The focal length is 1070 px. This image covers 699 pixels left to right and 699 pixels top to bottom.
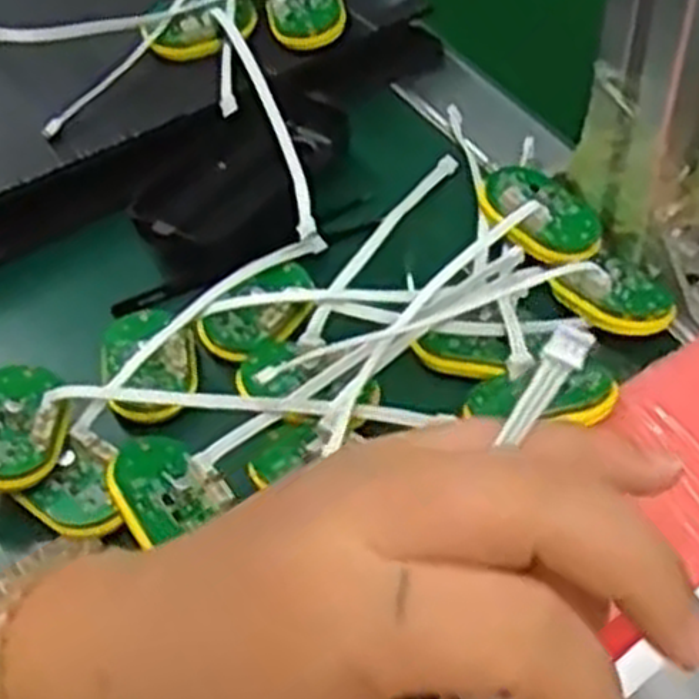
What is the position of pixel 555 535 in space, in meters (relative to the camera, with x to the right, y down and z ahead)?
(0.034, 0.030, 0.174)

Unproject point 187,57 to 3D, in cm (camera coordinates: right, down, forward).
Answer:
(-7.7, -13.8, 51.7)

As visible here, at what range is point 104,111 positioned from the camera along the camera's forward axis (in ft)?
1.622

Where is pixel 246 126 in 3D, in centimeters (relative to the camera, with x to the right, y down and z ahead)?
(-4.8, -10.2, 50.0)

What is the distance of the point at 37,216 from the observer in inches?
18.74

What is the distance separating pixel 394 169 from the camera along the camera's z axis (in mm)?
497

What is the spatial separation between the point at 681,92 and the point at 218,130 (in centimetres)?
20.8

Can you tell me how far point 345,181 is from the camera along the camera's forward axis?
0.489 meters

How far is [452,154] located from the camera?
50.6cm

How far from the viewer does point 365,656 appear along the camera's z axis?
0.173m

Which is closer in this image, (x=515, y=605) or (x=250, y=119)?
(x=515, y=605)

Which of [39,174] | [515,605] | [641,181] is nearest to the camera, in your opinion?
[515,605]

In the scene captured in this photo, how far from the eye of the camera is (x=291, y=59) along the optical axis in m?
0.521

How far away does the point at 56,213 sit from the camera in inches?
18.87

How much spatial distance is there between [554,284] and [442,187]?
3.53 inches

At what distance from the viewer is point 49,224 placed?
0.480 m

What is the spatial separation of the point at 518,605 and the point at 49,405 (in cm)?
25.2

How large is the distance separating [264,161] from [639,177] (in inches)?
6.76

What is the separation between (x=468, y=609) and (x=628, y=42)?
0.281 meters

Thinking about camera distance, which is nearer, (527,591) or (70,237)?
(527,591)

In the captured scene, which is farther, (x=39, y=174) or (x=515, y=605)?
(x=39, y=174)

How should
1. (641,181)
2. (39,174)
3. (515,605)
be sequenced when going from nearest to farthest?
1. (515,605)
2. (641,181)
3. (39,174)

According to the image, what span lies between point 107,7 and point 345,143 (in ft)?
0.465
